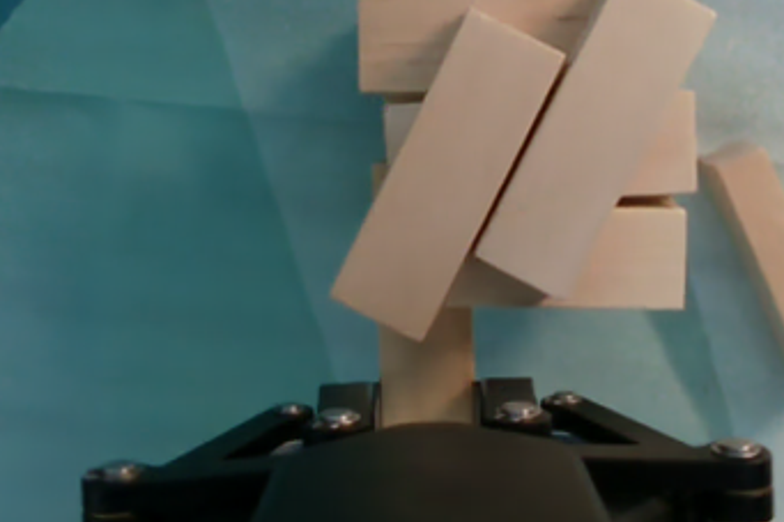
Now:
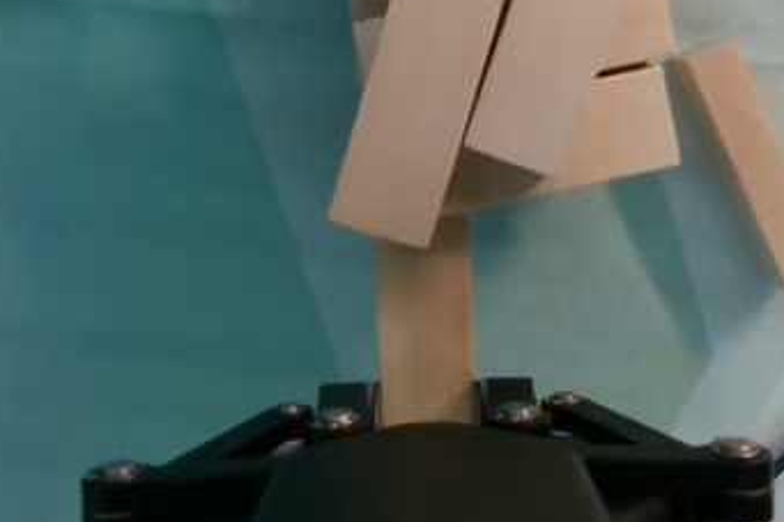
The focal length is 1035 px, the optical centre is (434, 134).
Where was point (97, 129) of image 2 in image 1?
[128, 223]
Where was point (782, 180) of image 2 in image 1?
out of view
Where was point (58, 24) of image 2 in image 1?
[91, 118]
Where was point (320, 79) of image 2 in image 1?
[349, 175]
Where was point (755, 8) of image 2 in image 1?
[783, 110]
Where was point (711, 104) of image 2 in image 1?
[740, 211]
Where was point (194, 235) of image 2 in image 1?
[221, 328]
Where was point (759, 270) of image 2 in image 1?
out of view
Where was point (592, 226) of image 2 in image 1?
[618, 325]
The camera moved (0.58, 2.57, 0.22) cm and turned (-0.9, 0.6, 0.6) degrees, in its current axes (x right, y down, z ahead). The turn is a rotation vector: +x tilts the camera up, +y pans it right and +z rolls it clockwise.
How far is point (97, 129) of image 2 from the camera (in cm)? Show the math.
In image 1: (128, 223)
Lens distortion: small
Without the rotation = (128, 223) rotated by (0.9, -0.6, -0.6) degrees = (117, 210)
Disparity in y = 210 - 129 = 81 px
Pixels from centre = 210 - 134 = 76 px
Depth = (focal length * move down - pixels from centre * move ahead) / disparity = (1035 * 2.57 - 76 * 0.22) / 81 = (2659.95 - 16.72) / 81 = 2643.23 / 81 = 32.6 cm
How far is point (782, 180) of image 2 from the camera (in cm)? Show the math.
In image 1: out of view, so can't triangulate
Depth ≈ 30.4 cm
